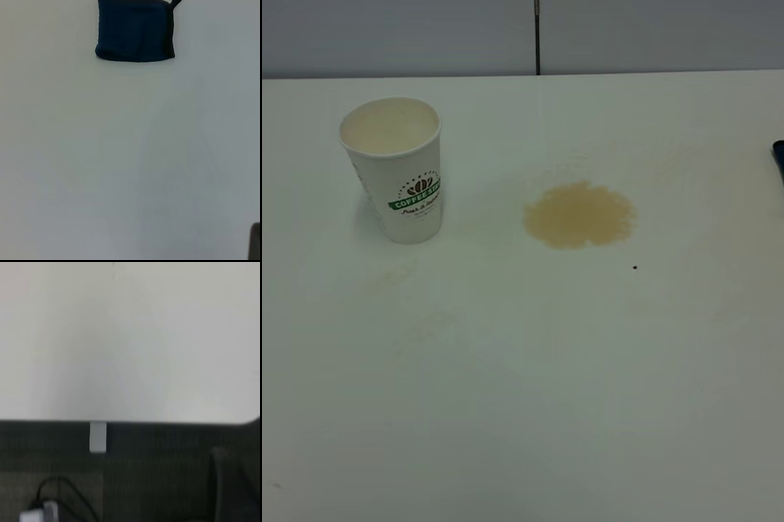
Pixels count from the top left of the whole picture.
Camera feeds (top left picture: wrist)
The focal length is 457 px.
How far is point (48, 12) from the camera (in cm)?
66.0
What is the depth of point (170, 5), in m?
0.66
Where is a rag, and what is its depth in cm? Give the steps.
Pixel: (134, 29)
Opposite edges: (97, 22), (173, 26)
Apparent span = √((173 − 97)² + (26 − 22)²) = 76 px
Actual span ≈ 10.6 cm
Depth = focal length × actual span / apparent span = 457 × 10.6 / 76 = 63.7 cm
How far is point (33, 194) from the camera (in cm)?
50.7
